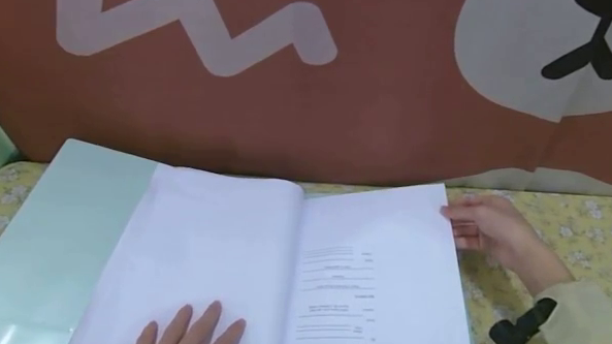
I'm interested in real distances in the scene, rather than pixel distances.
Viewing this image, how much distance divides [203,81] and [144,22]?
0.290 ft

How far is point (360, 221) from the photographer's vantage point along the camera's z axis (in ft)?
1.970

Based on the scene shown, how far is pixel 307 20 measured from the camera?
50.1 centimetres

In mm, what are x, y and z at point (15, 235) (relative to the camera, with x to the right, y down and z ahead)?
(-287, 70, 523)

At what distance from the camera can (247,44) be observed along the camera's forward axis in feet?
1.708

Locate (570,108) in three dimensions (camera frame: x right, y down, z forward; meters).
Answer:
(0.331, -0.088, 0.577)

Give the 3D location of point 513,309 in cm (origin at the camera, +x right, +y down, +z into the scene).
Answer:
(24.2, 17.8, 55.6)

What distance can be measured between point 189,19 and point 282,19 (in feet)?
0.310

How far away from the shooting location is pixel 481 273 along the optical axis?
593mm

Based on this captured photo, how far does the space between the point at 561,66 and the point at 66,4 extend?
0.536m

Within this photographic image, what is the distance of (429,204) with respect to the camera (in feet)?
1.934

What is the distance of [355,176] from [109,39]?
35.4 cm

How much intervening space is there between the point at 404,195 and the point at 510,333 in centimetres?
21.8

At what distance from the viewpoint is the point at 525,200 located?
683 millimetres

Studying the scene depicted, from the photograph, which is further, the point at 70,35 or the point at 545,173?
the point at 545,173

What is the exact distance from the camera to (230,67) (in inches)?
21.19

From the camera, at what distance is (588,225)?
65.0 centimetres

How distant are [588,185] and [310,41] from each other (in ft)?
1.564

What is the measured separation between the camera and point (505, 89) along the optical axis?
21.94 inches
